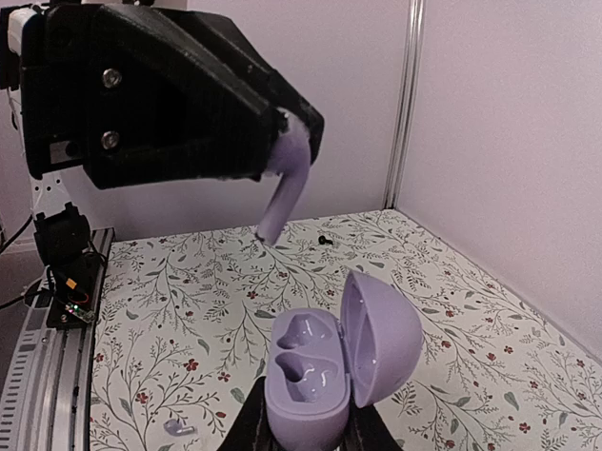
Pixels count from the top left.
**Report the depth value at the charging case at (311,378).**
Relative to the camera, the charging case at (311,378) sits at a depth of 7.3 cm.

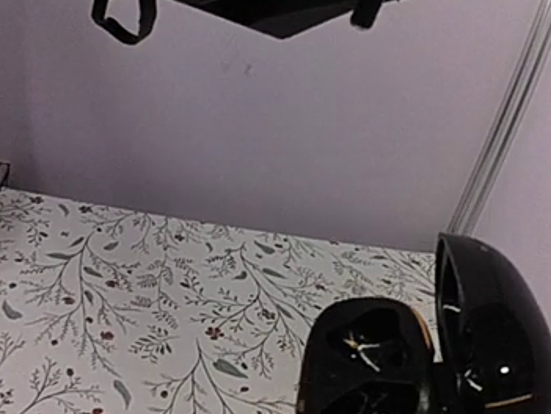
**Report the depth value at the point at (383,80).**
Relative to the camera, the point at (383,80) sits at a depth of 75.5 cm.

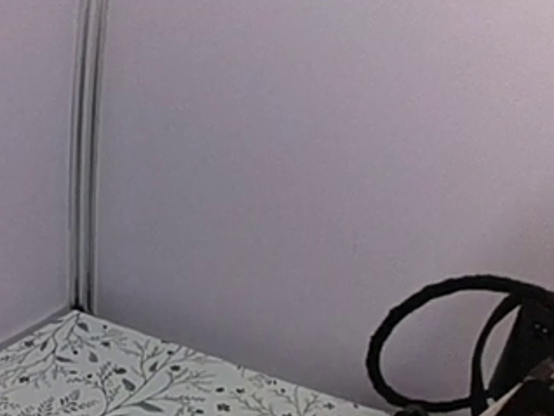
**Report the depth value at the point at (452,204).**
Relative to the camera, the point at (452,204) sits at a depth of 70.5 cm.

